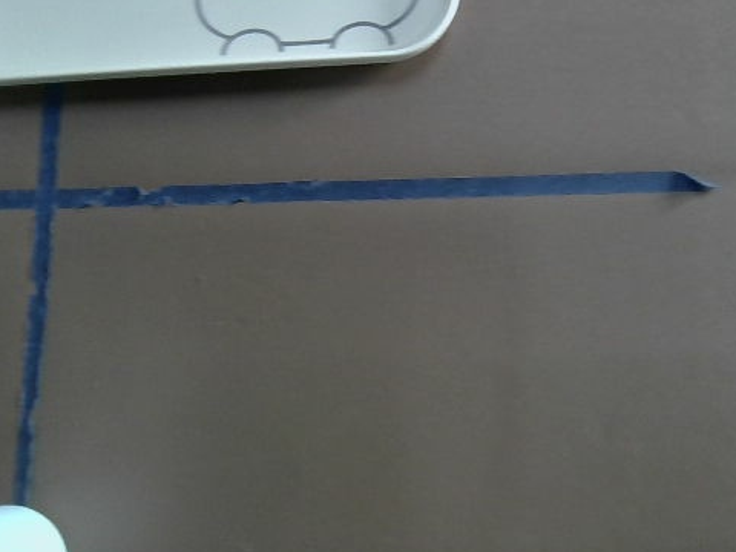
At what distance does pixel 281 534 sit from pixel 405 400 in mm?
82

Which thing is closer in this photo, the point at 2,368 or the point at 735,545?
the point at 735,545

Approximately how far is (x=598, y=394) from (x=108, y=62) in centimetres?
28.8

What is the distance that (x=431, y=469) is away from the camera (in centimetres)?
32.5

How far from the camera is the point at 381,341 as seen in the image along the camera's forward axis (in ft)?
1.09

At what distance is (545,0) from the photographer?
0.34 meters

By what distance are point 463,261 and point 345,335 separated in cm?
6.5

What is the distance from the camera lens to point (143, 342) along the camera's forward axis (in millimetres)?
342

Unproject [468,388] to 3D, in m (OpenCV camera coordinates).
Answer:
(0.046, 0.052, 0.327)

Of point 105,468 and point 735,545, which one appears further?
point 105,468

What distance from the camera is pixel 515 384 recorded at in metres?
0.33

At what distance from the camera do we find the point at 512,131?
33.8 cm

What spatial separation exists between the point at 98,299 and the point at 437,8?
21.8 centimetres

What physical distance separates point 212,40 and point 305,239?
11.3 cm

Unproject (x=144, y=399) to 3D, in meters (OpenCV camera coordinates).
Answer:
(-0.105, 0.058, 0.339)

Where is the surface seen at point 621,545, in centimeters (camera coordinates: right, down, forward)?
(11.2, 11.9, 31.5)

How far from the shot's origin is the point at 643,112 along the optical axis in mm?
334

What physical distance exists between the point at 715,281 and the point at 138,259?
0.27 meters

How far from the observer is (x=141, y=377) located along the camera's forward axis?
34.0cm

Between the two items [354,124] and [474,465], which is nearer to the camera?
[474,465]

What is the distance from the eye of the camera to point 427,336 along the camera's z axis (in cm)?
33.1
